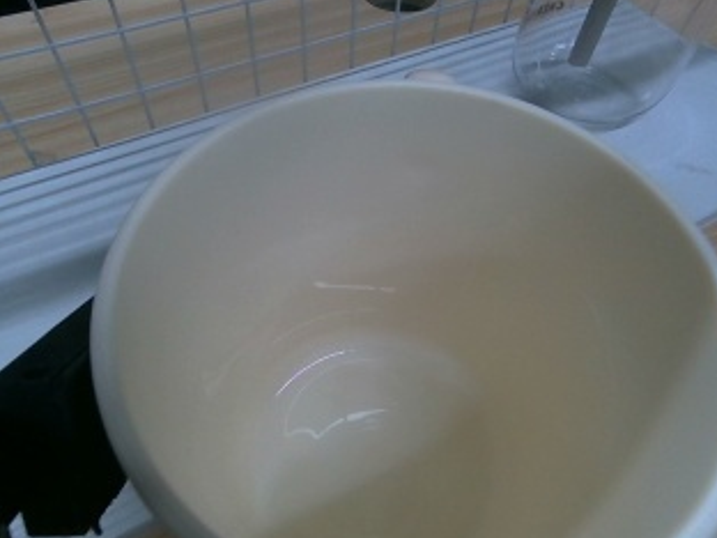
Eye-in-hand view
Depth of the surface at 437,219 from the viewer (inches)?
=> ~4.4 inches
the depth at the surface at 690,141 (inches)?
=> ~9.0 inches
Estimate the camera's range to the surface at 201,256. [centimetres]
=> ~8.8 centimetres
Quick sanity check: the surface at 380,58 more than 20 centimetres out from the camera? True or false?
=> True
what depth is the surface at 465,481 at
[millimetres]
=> ~114 millimetres
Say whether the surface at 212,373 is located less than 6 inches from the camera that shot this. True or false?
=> True
